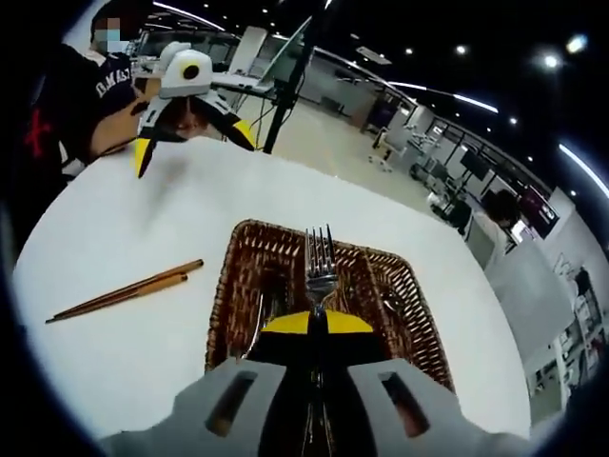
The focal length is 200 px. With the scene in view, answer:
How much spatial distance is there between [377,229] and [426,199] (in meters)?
4.179

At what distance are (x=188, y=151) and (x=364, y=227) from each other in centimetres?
41.7

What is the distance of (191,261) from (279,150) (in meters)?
2.695

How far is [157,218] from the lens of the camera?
0.216m

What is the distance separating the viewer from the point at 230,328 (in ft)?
0.534

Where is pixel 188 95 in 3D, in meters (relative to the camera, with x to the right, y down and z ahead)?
(-0.185, -0.187, 0.210)

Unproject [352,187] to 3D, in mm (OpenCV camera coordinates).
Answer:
(104, -98, 545)

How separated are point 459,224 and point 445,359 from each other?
4.128 metres

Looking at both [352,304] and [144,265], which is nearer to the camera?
[144,265]

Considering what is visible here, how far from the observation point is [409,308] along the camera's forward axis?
25.0 cm

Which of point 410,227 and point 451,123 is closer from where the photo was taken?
point 410,227

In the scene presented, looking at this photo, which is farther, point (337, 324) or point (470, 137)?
point (470, 137)

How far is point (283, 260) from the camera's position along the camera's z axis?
255 mm

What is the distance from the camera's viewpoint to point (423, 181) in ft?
15.005

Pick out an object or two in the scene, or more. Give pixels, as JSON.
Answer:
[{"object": "wicker tray", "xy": [227, 294]}, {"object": "silver fork", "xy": [320, 268]}]

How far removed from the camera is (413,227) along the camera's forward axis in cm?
52.5

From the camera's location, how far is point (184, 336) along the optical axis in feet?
0.452

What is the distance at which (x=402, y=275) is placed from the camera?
0.287 meters
